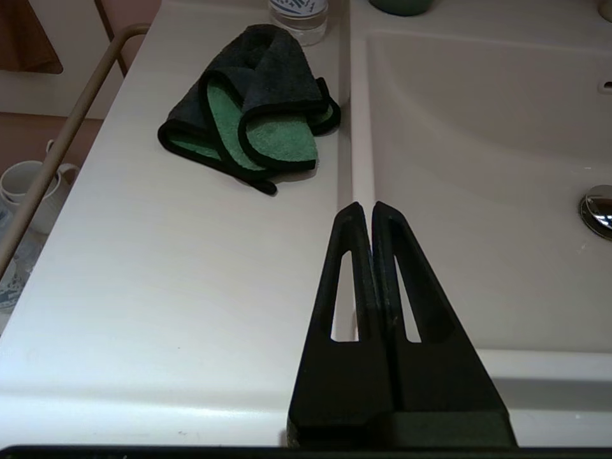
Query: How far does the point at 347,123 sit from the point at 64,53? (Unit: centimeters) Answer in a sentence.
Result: Measured point to point, the point at 64,53 and the point at 347,123 are 46.6 centimeters apart.
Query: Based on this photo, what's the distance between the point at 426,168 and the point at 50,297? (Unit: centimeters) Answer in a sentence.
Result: Going straight from the point at 426,168 to the point at 50,297 covers 35.0 centimeters.
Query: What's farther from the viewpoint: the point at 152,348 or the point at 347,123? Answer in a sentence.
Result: For the point at 152,348 versus the point at 347,123, the deeper object is the point at 347,123.
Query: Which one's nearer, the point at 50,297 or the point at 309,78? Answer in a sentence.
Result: Looking at the point at 50,297 and the point at 309,78, the camera sits closer to the point at 50,297.
